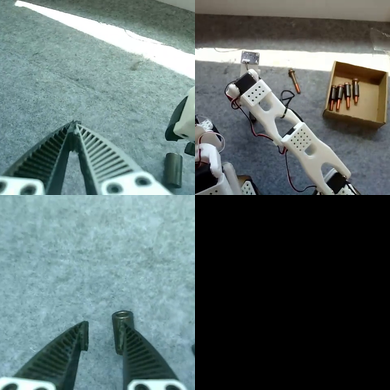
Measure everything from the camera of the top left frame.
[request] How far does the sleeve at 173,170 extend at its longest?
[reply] roughly 4 centimeters
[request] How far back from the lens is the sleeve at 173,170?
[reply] roughly 20 centimeters
